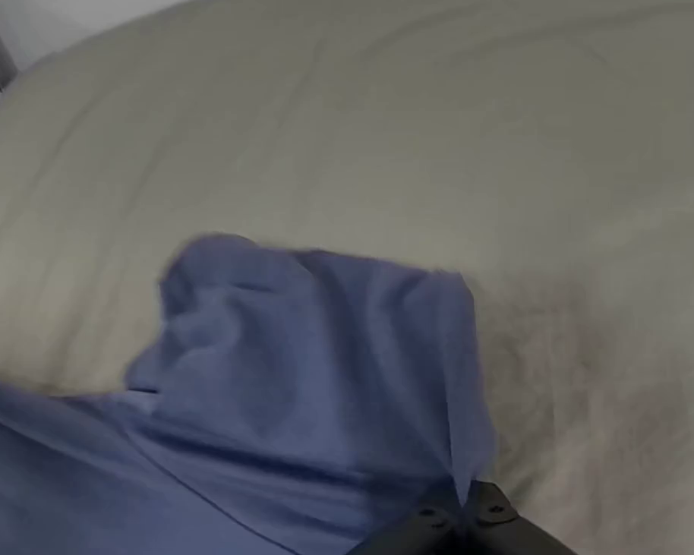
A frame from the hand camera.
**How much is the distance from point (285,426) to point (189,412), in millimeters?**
50 millimeters

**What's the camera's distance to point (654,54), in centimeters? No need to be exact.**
26 centimeters

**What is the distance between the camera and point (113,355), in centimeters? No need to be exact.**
23 centimeters

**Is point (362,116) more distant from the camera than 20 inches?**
no

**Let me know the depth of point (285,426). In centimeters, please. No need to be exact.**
16 centimeters

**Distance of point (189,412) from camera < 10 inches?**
yes

